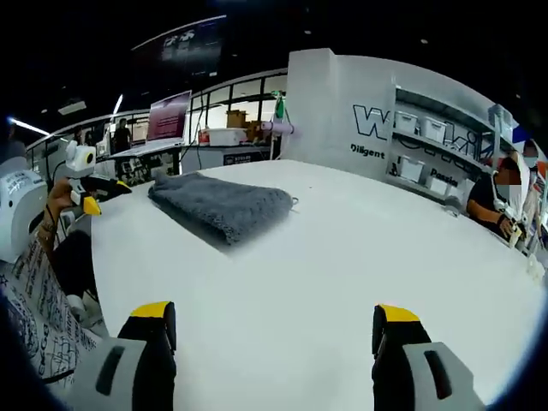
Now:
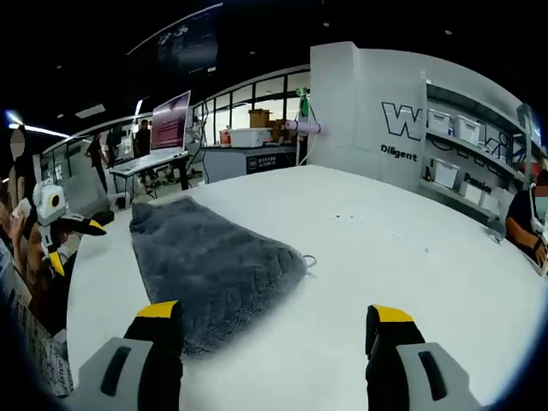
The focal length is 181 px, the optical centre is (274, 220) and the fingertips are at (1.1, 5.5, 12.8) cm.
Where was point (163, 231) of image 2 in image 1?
[187, 187]
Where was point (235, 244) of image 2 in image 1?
[245, 190]
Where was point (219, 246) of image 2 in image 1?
[234, 192]
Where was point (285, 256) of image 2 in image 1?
[281, 193]
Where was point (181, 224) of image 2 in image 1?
[201, 183]
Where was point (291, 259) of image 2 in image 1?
[284, 195]
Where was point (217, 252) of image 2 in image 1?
[234, 194]
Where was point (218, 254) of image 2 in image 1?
[236, 195]
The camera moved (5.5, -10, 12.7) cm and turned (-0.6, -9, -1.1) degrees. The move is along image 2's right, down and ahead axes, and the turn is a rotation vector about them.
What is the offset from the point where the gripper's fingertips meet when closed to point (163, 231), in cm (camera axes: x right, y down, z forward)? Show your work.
In image 1: (187, 187)
Lens distortion: too large to triangulate
Depth by eye ≈ 26.5 cm
Right of the camera ≈ -19.0 cm
Down from the camera ≈ 1.8 cm
From the fingertips = (right, down, depth) − fingertips = (-19.0, 1.8, 26.5) − (1.1, 5.5, 12.8) = (-20.1, -3.7, 13.7) cm
Would closing now pinch that exact spot? no
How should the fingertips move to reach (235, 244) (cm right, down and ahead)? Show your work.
In image 1: (245, 190)
Lens distortion: small
Without the rotation = (245, 190) rotated by (0.6, 9, 1.1) degrees = (274, 188)
Shift in y = 188 − 244 = -56 px
Pixels from centre = 188 − 220 = -32 px
Depth = (focal length × move down − pixels from centre × move ahead) ÷ shift = (181 × (-10) − (-32) × 12.7) ÷ (-56) = (-1810 − (-406.4)) ÷ (-56) = -1403.6 ÷ (-56) = 25.1 cm
Right of the camera = (x − centre x) × depth ÷ focal length = (235 − 274) × 25.1 ÷ 181 = -5.4 cm
Down from the camera = (y − centre y) × depth ÷ focal length = (244 − 220) × 25.1 ÷ 181 = 3.3 cm
From the fingertips = (right, down, depth) − fingertips = (-5.4, 3.3, 25.1) − (1.1, 5.5, 12.8) = (-6.5, -2.2, 12.3) cm
Would closing now pinch that exact spot? no
